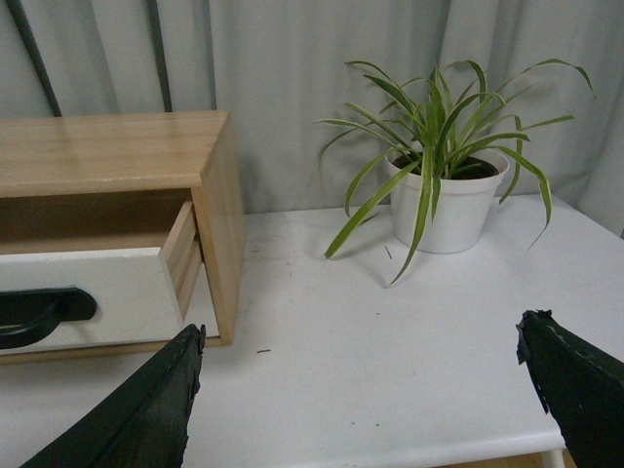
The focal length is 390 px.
To be level with the handle, the gripper must still advance 120 mm.
With the gripper as reference, the handle sits to the left.
